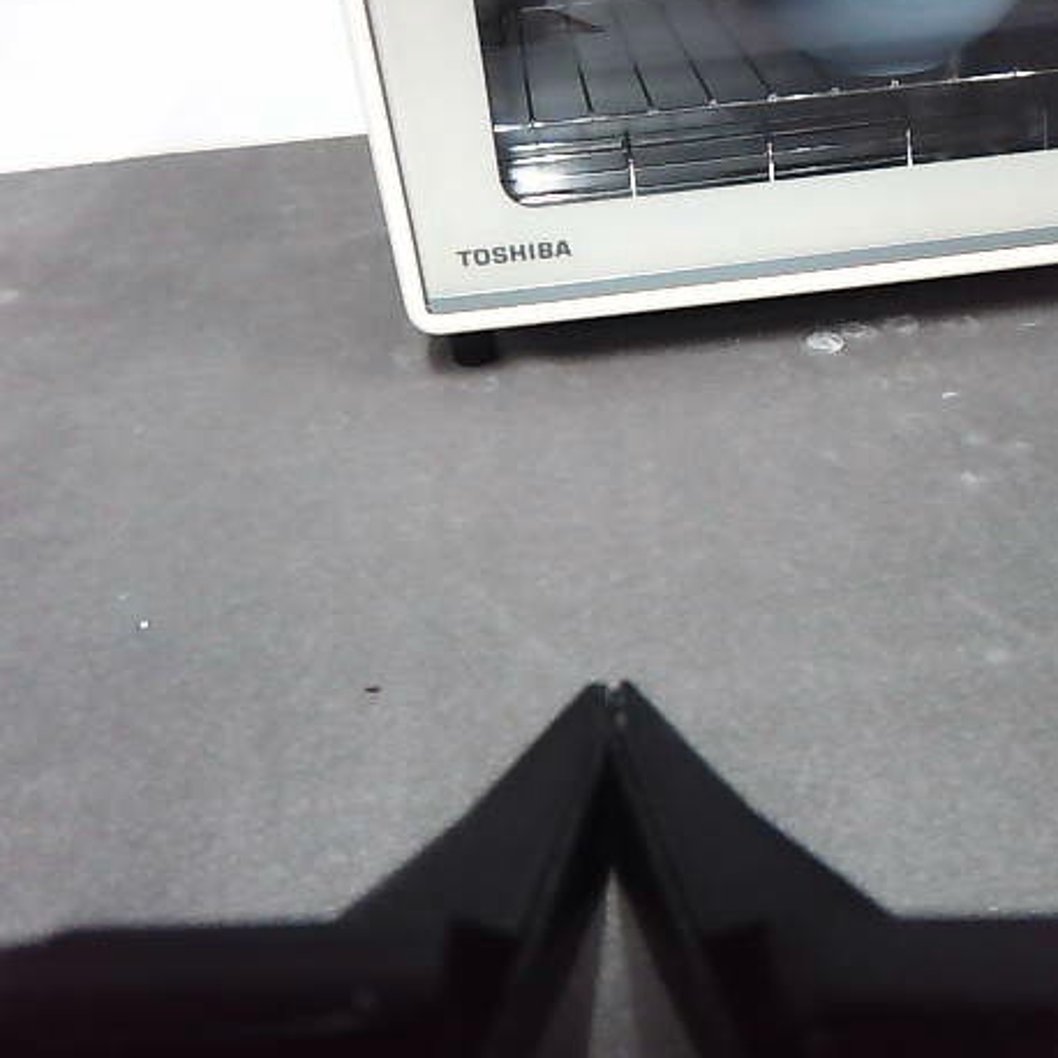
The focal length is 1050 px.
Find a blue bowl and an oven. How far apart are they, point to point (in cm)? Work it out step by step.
Blue bowl: pixel (881, 12), depth: about 36.0 cm
Oven: pixel (615, 132), depth: about 36.9 cm
Gap in the image plane: about 9.8 cm
Depth gap = 36.9 - 36.0 = 0.9 cm
Distance = sqrt(gap in the image plane^2 + depth gap^2) = sqrt(9.8^2 + 0.9^2) = 9.8 cm
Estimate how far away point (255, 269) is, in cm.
52.1
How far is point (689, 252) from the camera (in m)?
0.393
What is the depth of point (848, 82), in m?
0.371
